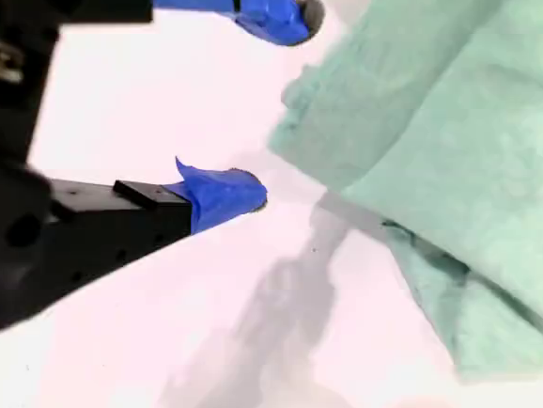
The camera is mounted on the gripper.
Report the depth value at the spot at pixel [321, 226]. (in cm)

Approx. 20.0cm.

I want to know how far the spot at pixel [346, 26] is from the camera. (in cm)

Approx. 22.5cm.

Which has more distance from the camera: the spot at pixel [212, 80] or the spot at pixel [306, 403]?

The spot at pixel [212, 80].

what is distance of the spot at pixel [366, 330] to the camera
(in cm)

Approx. 17.5cm.

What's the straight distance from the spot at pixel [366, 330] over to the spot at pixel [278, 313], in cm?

Approx. 4.7cm.

